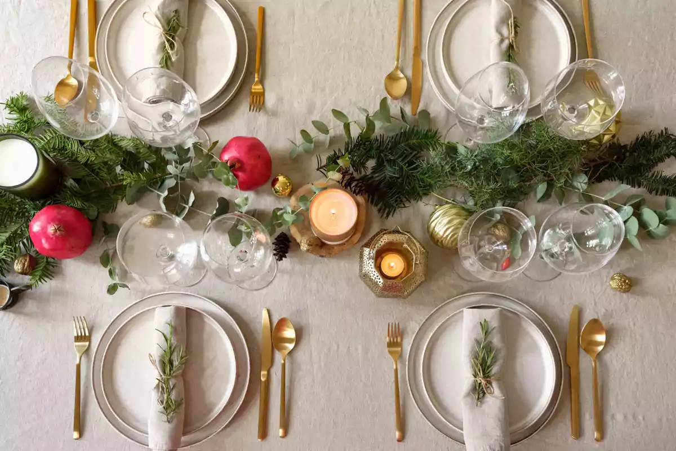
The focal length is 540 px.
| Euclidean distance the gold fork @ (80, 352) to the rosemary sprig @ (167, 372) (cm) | 16.8 |
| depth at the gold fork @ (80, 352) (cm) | 94.1 |
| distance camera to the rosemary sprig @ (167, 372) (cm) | 90.5 |
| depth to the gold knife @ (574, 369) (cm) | 92.5 |
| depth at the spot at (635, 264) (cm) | 95.4 |
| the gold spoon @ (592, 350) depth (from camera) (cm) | 93.2 |
